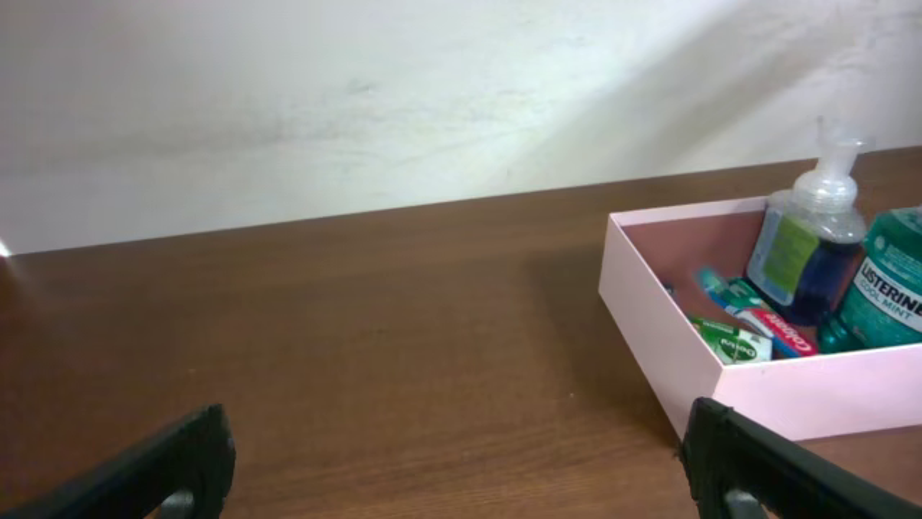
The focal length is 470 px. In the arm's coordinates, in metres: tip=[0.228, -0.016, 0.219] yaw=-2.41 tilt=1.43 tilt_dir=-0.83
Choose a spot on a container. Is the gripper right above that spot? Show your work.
Container: at (843, 394)
Spot straight below the gripper: below the picture
Gap right in the picture ≈ 0.239 m
Gap up in the picture ≈ 0.142 m
Picture right, in the arm's axes = (cos(yaw), sin(yaw)) = (cos(-2.41), sin(-2.41)) = (-0.744, -0.668)
Picture up, in the arm's axes = (-sin(yaw), cos(yaw)) = (0.668, -0.744)
Move = gap right · picture right + gap up · picture up = 0.239 · (-0.744, -0.668) + 0.142 · (0.668, -0.744) = (-0.083, -0.265) m
Goal = tip + move = (0.228, -0.016) + (-0.083, -0.265) = (0.145, -0.281) m
Distance to move = √((-0.083)² + (-0.265)²) = 0.278 m
Lined up (within 0.02 m)? 0.278 ≥ 0.02, so no
